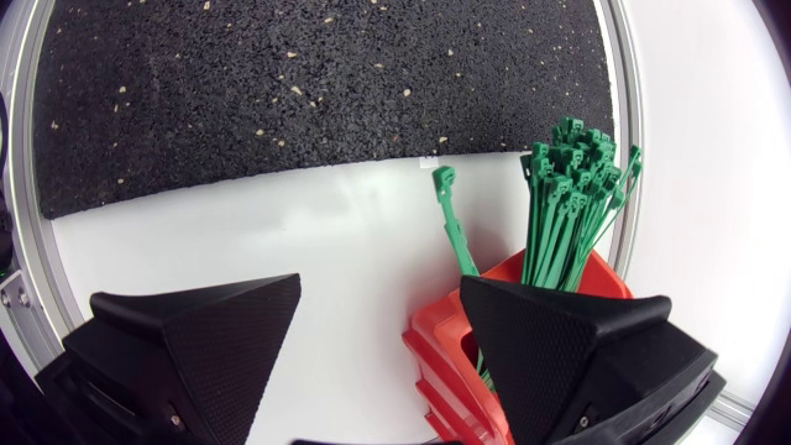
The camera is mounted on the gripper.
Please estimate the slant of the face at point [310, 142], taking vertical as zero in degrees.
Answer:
89°
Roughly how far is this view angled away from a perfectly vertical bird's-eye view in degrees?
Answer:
30°
